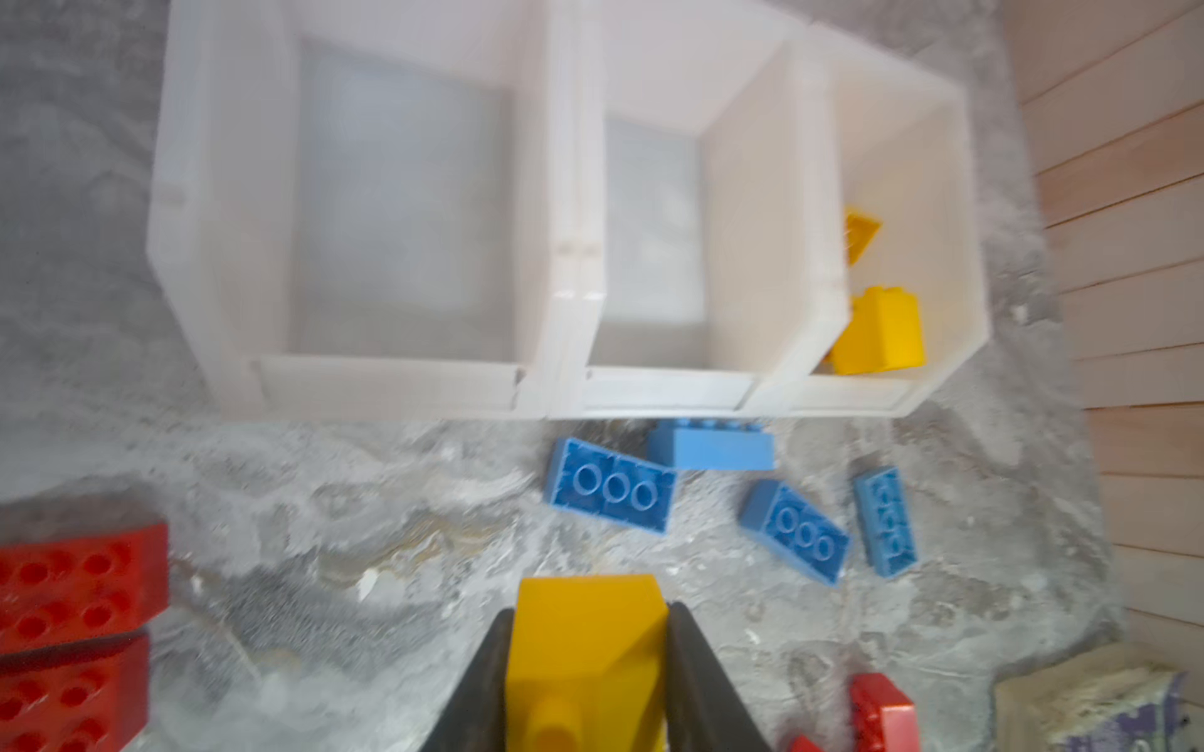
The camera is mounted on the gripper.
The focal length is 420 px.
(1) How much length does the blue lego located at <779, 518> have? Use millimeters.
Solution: 71mm
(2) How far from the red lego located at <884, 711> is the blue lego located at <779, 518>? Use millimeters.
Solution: 126mm
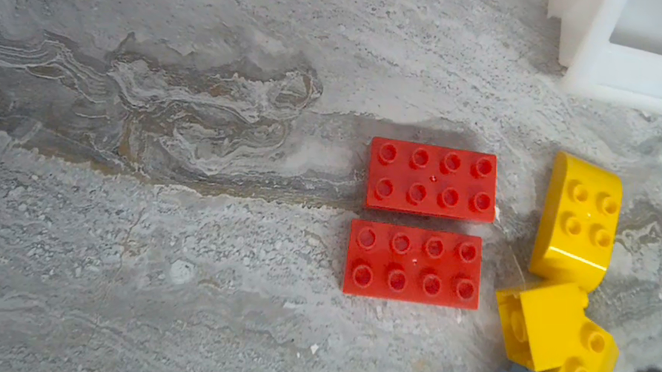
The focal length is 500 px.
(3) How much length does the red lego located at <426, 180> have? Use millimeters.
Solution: 64mm
